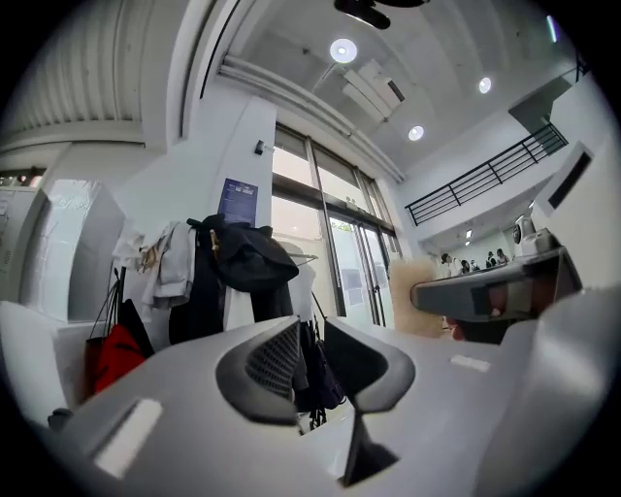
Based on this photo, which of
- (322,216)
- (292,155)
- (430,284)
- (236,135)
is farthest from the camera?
(292,155)

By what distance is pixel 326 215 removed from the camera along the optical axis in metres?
2.196

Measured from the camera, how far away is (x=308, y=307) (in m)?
0.860

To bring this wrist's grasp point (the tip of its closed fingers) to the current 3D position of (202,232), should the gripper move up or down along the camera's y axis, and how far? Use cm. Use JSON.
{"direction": "up", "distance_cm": 12.7}

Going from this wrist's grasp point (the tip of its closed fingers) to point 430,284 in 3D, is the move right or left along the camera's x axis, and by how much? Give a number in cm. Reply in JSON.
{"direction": "right", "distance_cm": 10.3}

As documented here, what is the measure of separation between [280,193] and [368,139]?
3323mm

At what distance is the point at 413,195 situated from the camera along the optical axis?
4.534 meters

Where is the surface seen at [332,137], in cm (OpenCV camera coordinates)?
(57.8, -272.6, 314.2)

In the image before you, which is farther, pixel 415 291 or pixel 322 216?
pixel 322 216

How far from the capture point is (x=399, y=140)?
12.627 ft

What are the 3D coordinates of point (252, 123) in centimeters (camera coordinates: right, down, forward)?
(-78.1, -170.1, 160.2)

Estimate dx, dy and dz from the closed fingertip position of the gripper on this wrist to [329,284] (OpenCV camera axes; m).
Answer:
(0.255, 0.450, 1.745)

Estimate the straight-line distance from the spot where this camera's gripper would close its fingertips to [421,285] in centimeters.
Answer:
10.2

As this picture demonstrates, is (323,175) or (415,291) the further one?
(323,175)

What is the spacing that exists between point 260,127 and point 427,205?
539.4cm

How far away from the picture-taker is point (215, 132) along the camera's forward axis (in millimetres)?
1214

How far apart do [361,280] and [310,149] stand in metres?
2.805

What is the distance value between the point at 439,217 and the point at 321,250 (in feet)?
14.830

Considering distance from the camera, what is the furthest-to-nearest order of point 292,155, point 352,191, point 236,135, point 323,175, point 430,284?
point 352,191, point 323,175, point 292,155, point 236,135, point 430,284

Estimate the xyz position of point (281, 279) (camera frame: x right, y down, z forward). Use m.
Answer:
(-0.128, 0.155, 0.672)

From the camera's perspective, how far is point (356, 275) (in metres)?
2.249

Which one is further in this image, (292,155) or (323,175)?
(323,175)

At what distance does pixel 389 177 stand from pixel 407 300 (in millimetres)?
6116

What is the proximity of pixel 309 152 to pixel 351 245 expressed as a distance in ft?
7.002

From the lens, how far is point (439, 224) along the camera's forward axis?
3.773 m

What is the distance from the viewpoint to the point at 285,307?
0.661 meters

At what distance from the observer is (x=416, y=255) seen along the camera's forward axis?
3.619m
